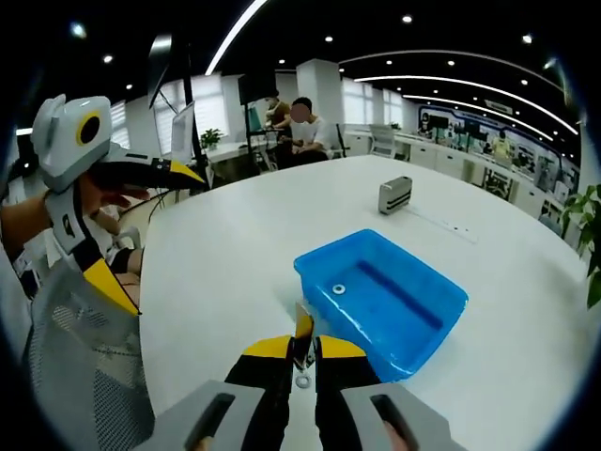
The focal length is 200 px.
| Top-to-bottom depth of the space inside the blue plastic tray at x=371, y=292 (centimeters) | 4.9 |
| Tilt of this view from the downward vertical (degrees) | 60 |
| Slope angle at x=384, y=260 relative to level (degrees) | 84 |
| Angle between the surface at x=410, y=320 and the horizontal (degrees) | 2 |
